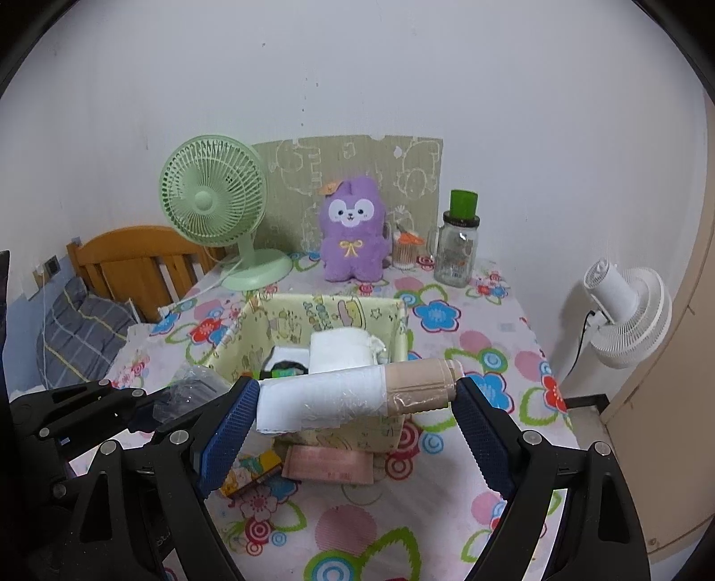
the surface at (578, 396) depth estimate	36.6 in
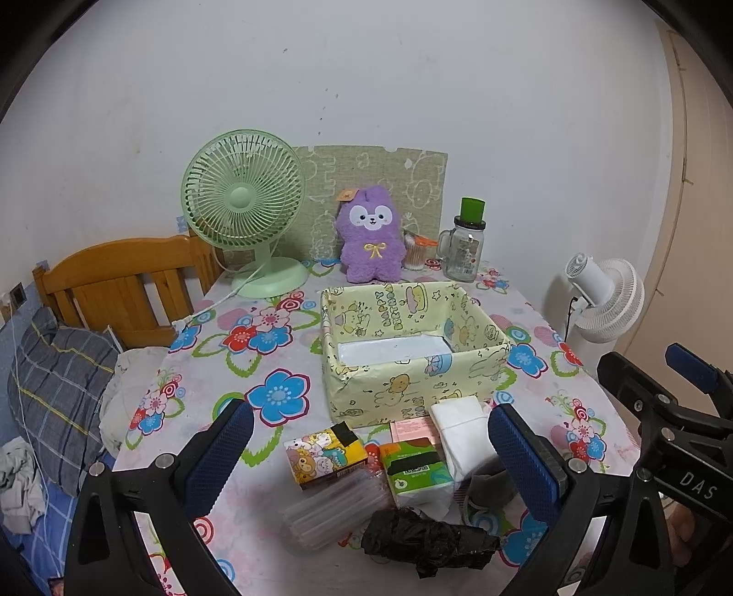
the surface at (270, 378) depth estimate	14.2 in
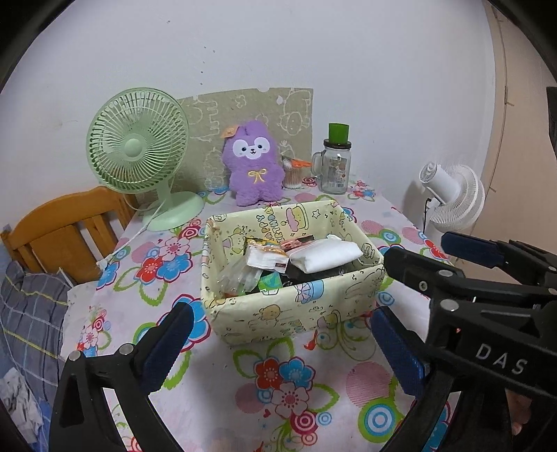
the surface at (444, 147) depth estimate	26.5 in
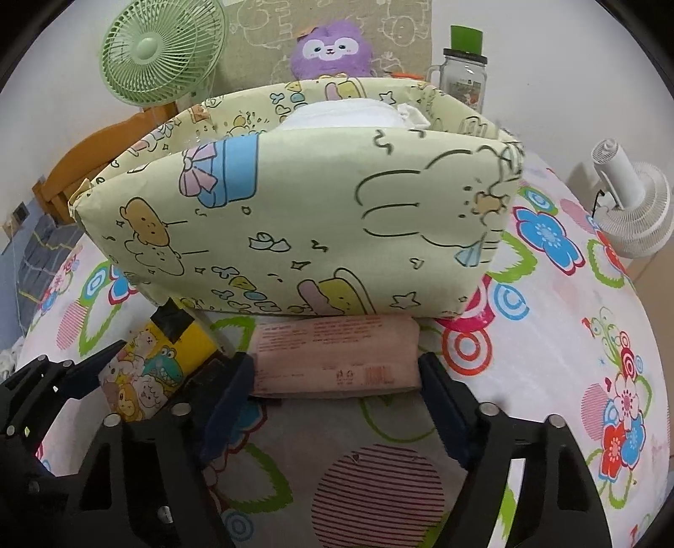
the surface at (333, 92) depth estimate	6.2 in
